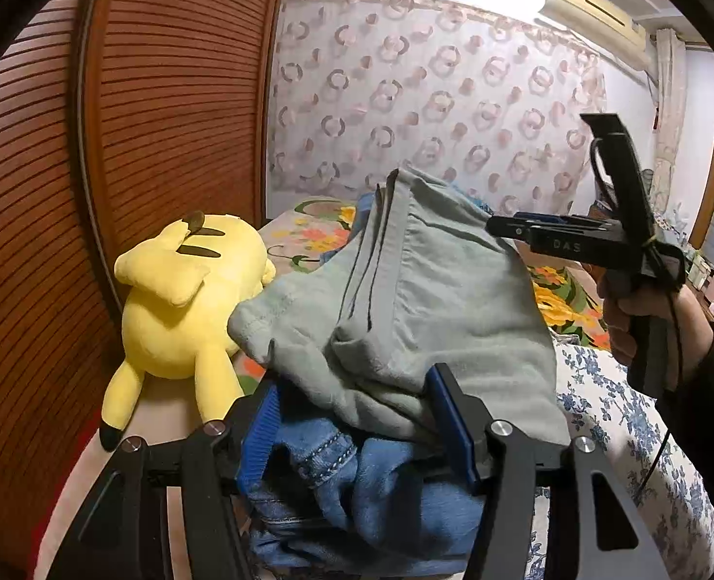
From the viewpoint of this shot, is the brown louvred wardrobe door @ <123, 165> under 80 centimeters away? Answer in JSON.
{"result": true}
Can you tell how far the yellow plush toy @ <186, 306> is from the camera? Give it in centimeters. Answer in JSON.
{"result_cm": 37.0}
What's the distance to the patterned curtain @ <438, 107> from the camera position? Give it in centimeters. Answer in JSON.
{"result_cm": 151.9}
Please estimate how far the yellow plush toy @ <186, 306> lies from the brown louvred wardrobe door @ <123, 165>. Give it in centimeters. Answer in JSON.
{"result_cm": 30.7}
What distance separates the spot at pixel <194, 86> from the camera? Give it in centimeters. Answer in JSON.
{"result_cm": 48.9}
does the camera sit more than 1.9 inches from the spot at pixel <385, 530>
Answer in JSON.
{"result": true}
